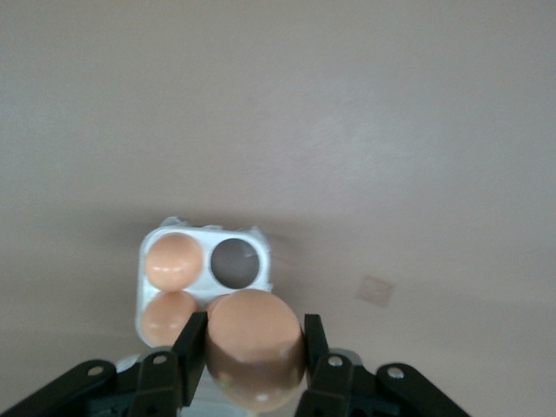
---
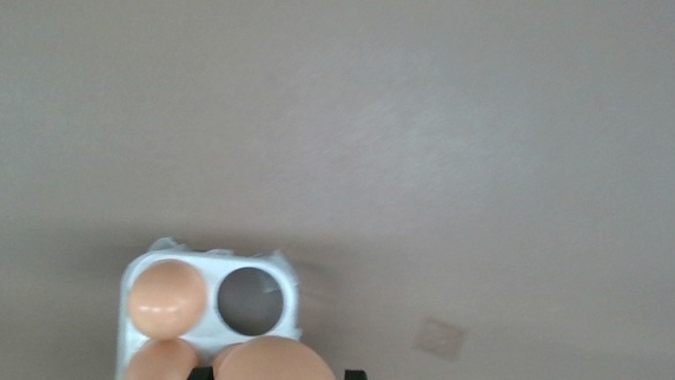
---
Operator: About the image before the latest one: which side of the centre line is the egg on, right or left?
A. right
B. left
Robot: B.
